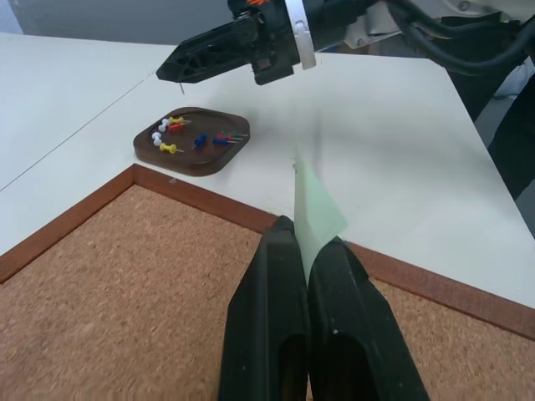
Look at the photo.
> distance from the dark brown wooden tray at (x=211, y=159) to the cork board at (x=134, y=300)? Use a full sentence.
Measured in 3D, the distance from the dark brown wooden tray at (x=211, y=159) to the cork board at (x=134, y=300) is 135mm.
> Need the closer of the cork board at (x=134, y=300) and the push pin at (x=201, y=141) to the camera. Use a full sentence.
Between the cork board at (x=134, y=300) and the push pin at (x=201, y=141), the one closer to the camera is the cork board.
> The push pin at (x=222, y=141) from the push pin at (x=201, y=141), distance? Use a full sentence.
Going straight from the push pin at (x=222, y=141) to the push pin at (x=201, y=141) covers 19mm.
